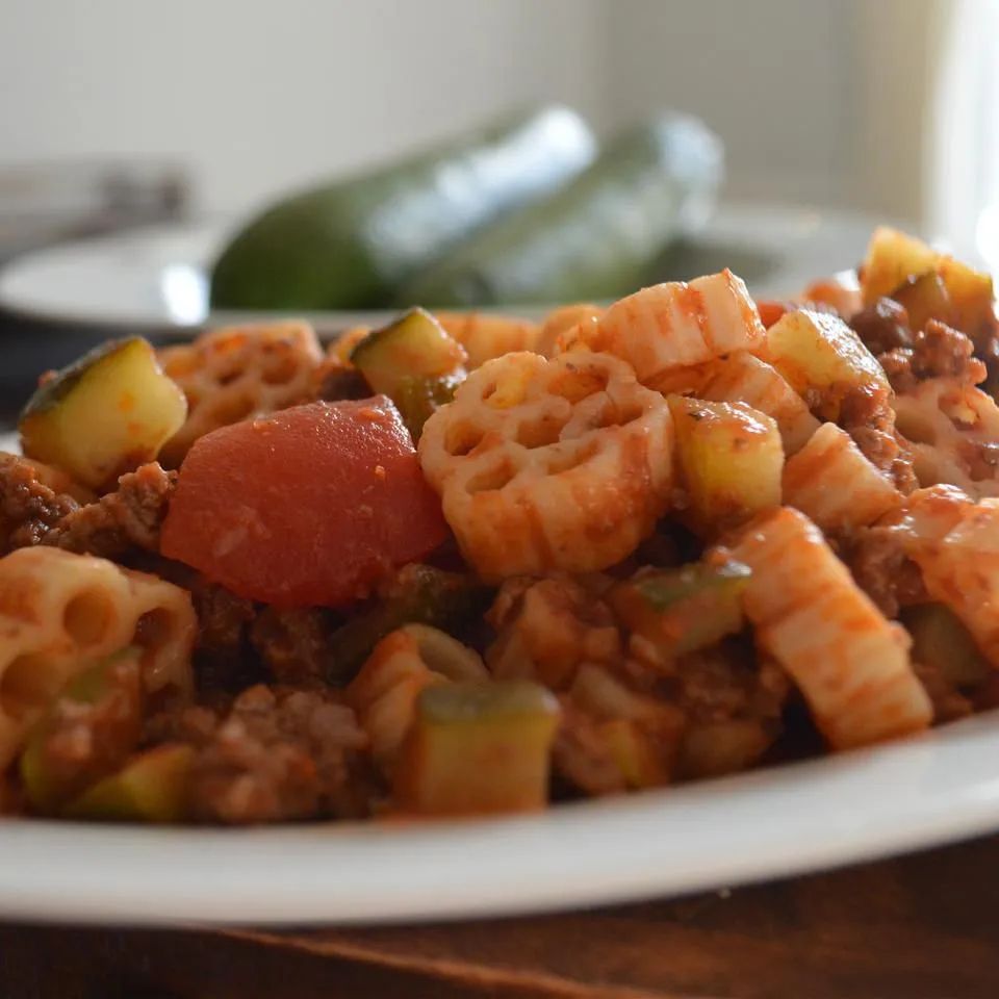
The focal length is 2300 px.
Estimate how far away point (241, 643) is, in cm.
23.4
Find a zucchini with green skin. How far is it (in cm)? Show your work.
Location: (395, 216)
Opposite edges: (211, 298), (589, 132)
Size in pixels = √((589 − 211)² + (298 − 132)²) = 413 px
Physical size ≈ 11.0 cm
Distance from the camera = focal length × physical size / size in pixels = 2300 × 11.0 / 413 = 61.3 cm
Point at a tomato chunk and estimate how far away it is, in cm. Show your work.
Location: (304, 504)
Opposite edges: (164, 524), (429, 487)
Size in pixels = √((429 − 164)² + (524 − 487)²) = 268 px
Physical size ≈ 2.7 cm
Distance from the camera = focal length × physical size / size in pixels = 2300 × 2.7 / 268 = 23.2 cm
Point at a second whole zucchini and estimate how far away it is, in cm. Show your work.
Location: (587, 226)
Opposite edges: (400, 304), (721, 154)
Size in pixels = √((721 − 400)² + (304 − 154)²) = 354 px
Physical size ≈ 9.5 cm
Distance from the camera = focal length × physical size / size in pixels = 2300 × 9.5 / 354 = 61.7 cm
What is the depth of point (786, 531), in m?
0.218
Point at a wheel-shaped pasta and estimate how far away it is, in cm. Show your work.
Location: (551, 463)
Opposite edges: (432, 484), (671, 440)
Size in pixels = √((671 − 432)² + (484 − 440)²) = 243 px
Physical size ≈ 2.4 cm
Distance from the camera = focal length × physical size / size in pixels = 2300 × 2.4 / 243 = 22.7 cm
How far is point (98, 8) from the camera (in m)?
0.830
